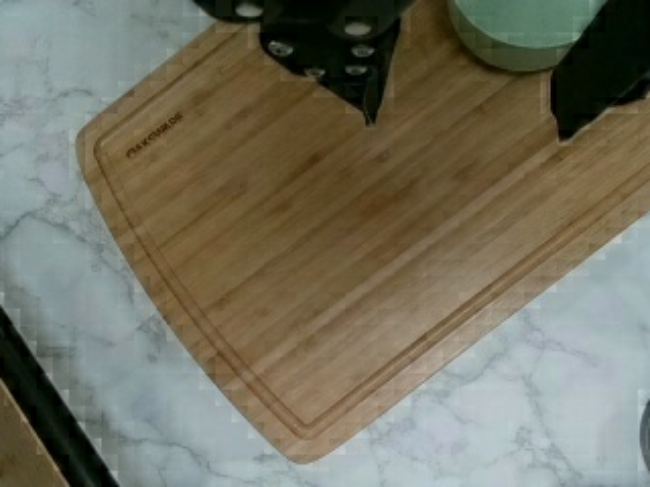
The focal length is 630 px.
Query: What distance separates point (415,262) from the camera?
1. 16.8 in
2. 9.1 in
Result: 1. 16.8 in
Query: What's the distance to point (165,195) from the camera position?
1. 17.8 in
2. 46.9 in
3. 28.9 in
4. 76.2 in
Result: 1. 17.8 in
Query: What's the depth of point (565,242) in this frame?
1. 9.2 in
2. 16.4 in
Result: 2. 16.4 in
